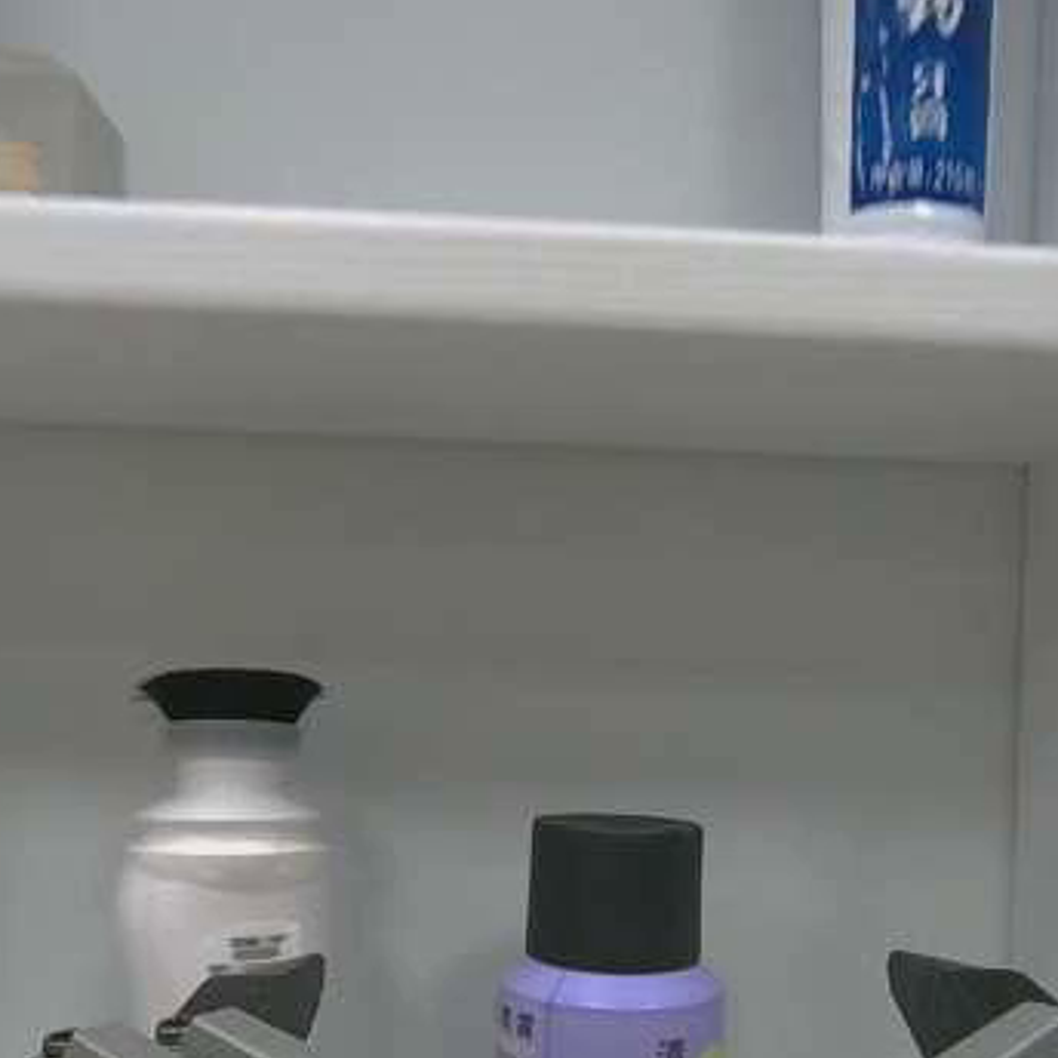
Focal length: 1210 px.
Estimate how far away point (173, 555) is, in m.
0.28
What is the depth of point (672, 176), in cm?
28.4
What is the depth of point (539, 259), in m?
0.20
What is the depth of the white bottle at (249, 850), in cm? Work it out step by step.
Actual size ~ 3.6 cm
Endpoints: (130, 850), (327, 850)
Size in pixels = 327 - 130 = 197 px
Distance from the camera = focal length * actual size / size in pixels = 1210 * 3.6 / 197 = 22.1 cm
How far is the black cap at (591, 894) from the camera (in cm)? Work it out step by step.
Actual size ~ 3.1 cm
Endpoints: (530, 894), (699, 894)
Size in pixels = 699 - 530 = 169 px
Distance from the camera = focal length * actual size / size in pixels = 1210 * 3.1 / 169 = 22.2 cm
